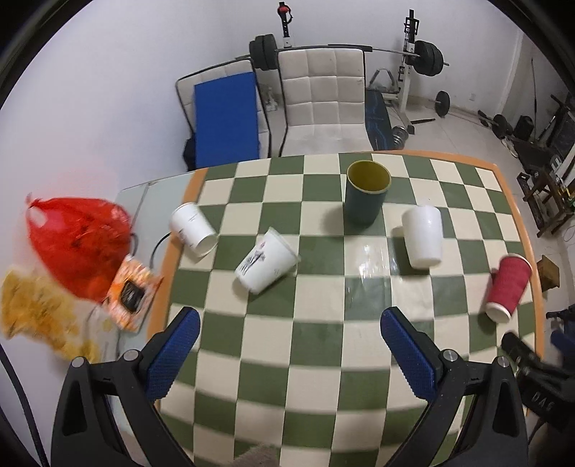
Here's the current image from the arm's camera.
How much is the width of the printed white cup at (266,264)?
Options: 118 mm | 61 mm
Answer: 61 mm
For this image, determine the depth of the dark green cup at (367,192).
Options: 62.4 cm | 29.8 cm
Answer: 29.8 cm
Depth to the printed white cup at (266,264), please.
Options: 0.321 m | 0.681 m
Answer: 0.321 m
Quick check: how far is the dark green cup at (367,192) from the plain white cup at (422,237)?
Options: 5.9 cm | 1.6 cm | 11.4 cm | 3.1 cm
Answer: 11.4 cm
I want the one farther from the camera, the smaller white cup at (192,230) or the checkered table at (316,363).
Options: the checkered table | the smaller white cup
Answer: the smaller white cup
